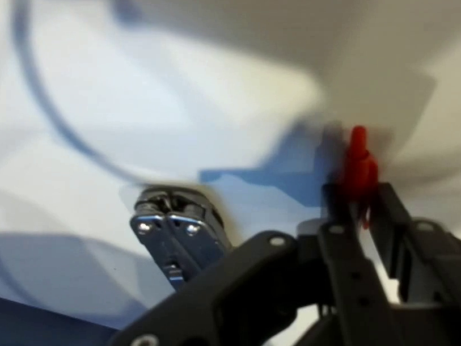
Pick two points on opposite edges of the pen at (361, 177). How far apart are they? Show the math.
Physical size ~ 1.4 cm
Edge pixels: (341, 172), (377, 181)
Size in the image = sqrt((377 - 341)**2 + (181 - 172)**2) = 37 px
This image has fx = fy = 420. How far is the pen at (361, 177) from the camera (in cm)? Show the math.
Depth = focal length * physical size / size in the image = 420 * 1.4 / 37 = 15.9 cm
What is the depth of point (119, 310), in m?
0.230
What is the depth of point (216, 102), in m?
0.144
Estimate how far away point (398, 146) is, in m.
0.159
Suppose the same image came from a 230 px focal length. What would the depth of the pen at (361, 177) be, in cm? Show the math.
Depth = focal length * physical size / size in the image = 230 * 1.4 / 37 = 8.7 cm
